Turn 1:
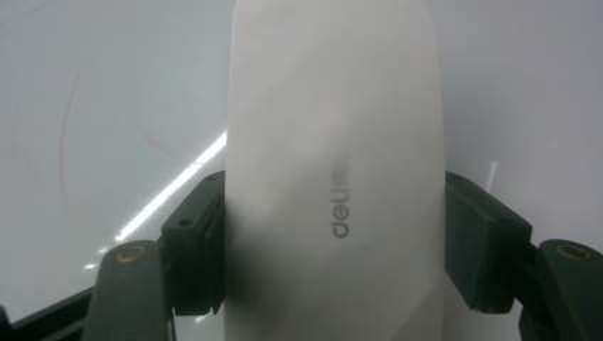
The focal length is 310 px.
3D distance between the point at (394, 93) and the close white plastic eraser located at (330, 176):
3.0 centimetres
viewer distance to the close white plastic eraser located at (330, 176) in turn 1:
8.5 centimetres
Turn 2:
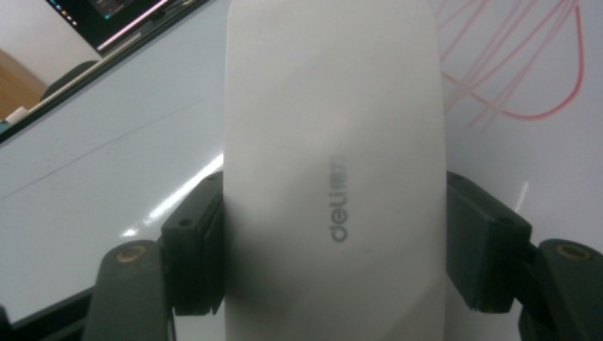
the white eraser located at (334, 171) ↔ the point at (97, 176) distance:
8.9 centimetres
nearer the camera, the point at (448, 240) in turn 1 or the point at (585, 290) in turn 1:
the point at (585, 290) in turn 1
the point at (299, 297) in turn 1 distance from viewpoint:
8.3 centimetres
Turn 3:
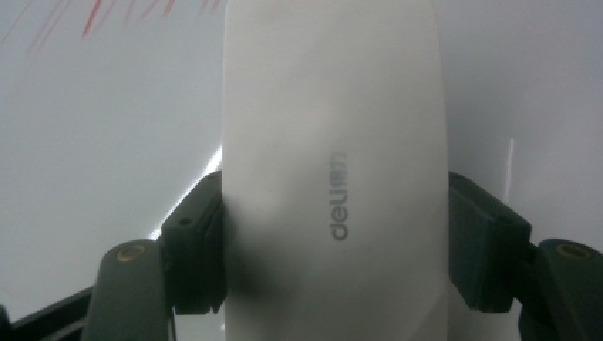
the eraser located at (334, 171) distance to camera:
8.4 centimetres
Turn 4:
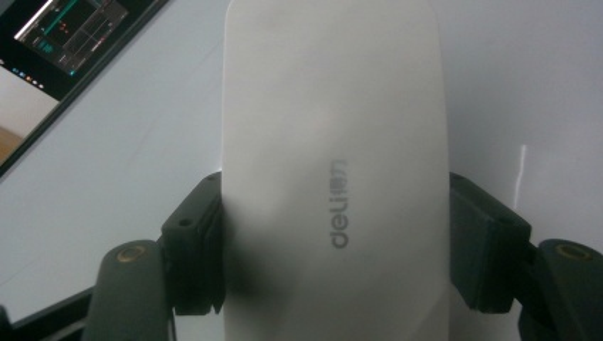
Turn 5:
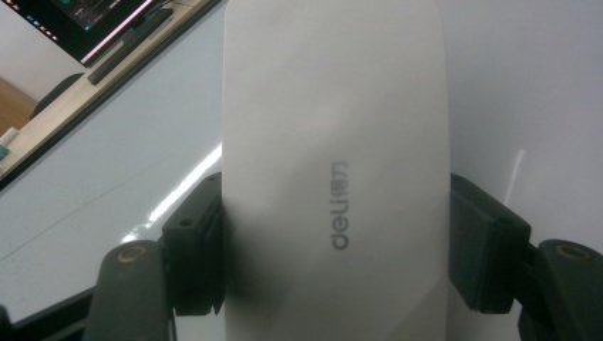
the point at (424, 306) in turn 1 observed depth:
8.4 centimetres
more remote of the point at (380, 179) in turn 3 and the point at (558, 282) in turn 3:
the point at (380, 179) in turn 3
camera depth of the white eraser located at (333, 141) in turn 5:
8.7 centimetres
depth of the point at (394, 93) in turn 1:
8.8 centimetres
